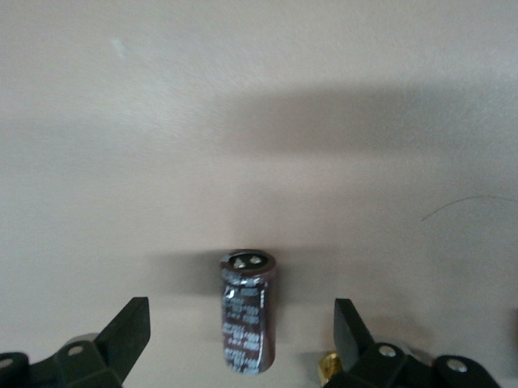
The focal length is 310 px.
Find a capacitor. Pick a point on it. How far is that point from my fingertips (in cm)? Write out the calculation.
Where the fingertips would meet: at (241, 315), depth ≈ 16.4 cm
Capacitor: at (246, 309), depth ≈ 15.8 cm
Ahead = object depth − fingertip depth = 15.8 − 16.4 = -0.6 cm
Right of the fingertips ≈ 0.3 cm
Down from the fingertips ≈ -0.5 cm
Distance = √(ahead² + right² + down²) = √((-0.6)² + 0.3² + (-0.5)²) = 0.8 cm
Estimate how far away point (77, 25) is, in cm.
15.7
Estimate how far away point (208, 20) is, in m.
0.15
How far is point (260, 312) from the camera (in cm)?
15.8
